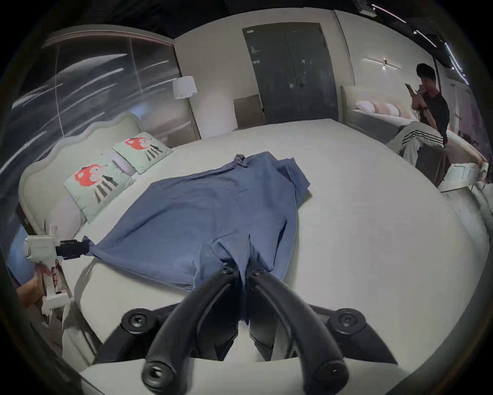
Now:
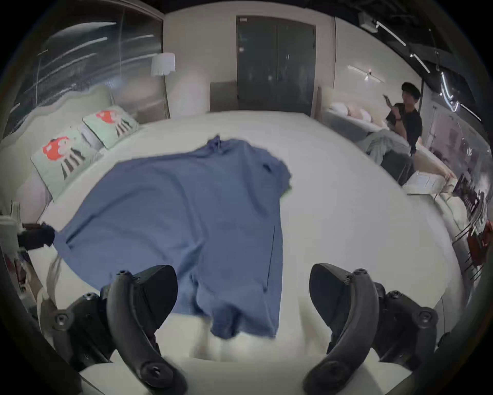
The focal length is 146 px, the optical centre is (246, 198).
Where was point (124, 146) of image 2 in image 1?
[156, 170]
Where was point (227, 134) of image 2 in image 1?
[252, 149]
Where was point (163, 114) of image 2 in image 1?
[193, 135]
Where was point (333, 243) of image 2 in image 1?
[359, 282]
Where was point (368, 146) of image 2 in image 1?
[401, 144]
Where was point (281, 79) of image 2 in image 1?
[303, 86]
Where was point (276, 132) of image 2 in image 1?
[302, 145]
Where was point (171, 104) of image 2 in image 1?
[200, 124]
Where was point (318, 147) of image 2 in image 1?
[348, 156]
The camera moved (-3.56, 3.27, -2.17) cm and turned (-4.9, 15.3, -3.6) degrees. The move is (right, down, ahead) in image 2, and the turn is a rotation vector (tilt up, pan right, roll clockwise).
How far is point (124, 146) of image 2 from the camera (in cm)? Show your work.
In image 1: (156, 170)
Lens distortion: too large to triangulate
Estimated depth ≈ 63.7 cm
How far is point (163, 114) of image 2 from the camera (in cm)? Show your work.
In image 1: (193, 135)
Lens distortion: too large to triangulate
Estimated depth ≈ 214.3 cm
